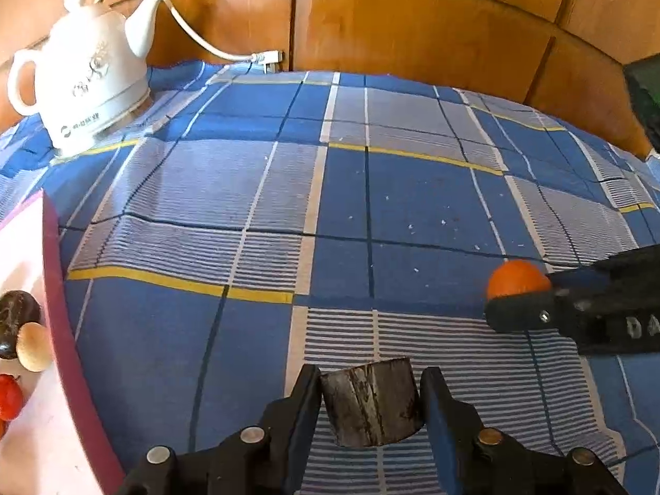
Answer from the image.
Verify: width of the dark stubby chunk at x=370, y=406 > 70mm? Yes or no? no
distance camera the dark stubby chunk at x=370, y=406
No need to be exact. 100mm
